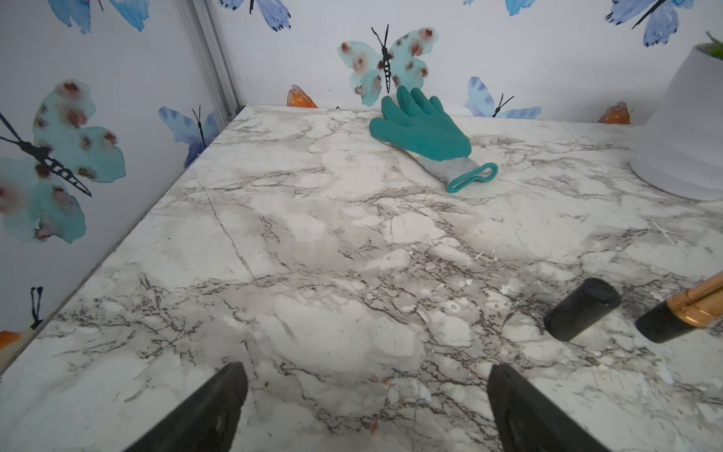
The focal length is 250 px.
Input: Need to know if the surface at (359, 438) is further from the camera than the surface at (537, 69).
Options: Yes | No
Output: No
Input: Need to know if the surface at (312, 345) is further from the camera than the surface at (377, 277).
Options: Yes | No
Output: No
Input: Need to know if the surface at (606, 346) is further from the camera than the surface at (531, 254).
Options: Yes | No
Output: No
Input: Could you estimate how far the surface at (525, 79) is from the camera?
Options: 84cm | 40cm | 19cm | 176cm
Output: 40cm
Input: Could you work out the distance between the surface at (525, 79) and the surface at (531, 254)?
Options: 32cm | 16cm
Output: 32cm
Input: I'd like to know the distance between the surface at (312, 345) and the surface at (537, 69).
Options: 10cm | 48cm | 106cm | 22cm
Output: 48cm
Input: Next, the distance between the surface at (377, 277) and the surface at (359, 438).
Options: 5cm | 10cm | 2cm
Output: 10cm
